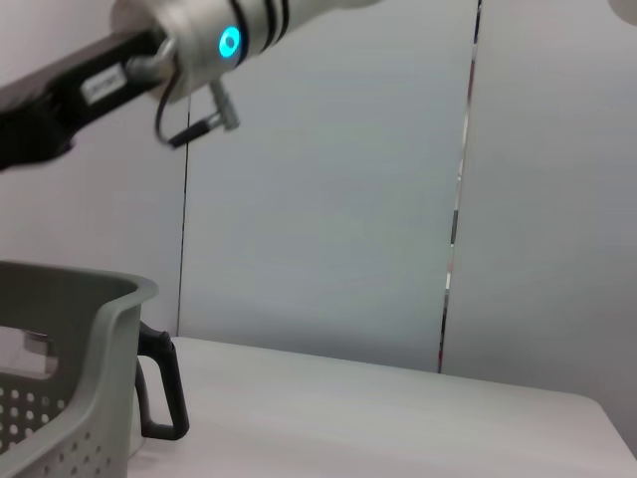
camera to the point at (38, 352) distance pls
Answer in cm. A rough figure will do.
About 49 cm.
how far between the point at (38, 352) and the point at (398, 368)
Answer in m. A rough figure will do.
Best guess: 0.47 m.
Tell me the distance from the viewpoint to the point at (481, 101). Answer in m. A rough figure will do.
0.82 m from the camera.
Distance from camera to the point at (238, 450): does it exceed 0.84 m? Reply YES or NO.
NO
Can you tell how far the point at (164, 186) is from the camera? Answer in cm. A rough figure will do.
Maybe 83 cm.
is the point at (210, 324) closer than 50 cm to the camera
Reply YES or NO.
NO
